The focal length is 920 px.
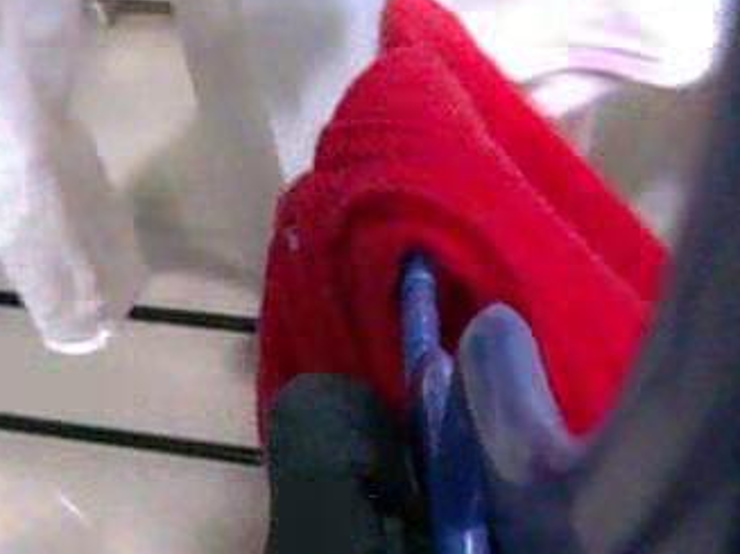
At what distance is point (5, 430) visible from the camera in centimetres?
87.8

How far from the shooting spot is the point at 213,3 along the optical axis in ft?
1.667

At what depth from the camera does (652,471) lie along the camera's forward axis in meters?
0.059

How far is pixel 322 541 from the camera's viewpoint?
0.213 ft

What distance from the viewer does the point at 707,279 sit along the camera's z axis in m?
0.055

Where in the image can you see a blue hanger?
[446,478]

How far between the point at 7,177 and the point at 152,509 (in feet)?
1.389

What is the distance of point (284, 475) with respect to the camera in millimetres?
75

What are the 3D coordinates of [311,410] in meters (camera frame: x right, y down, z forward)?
(-0.005, 0.012, 0.083)

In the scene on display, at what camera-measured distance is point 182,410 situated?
2.835ft

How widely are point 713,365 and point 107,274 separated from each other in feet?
1.851

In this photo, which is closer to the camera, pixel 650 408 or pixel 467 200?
pixel 650 408

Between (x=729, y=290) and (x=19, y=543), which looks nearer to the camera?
(x=729, y=290)

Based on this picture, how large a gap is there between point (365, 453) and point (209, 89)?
507mm

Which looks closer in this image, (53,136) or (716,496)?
(716,496)

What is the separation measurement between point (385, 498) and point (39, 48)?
44.4 cm

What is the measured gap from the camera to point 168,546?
0.793 meters

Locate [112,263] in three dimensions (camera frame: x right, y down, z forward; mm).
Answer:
(-166, -8, 588)
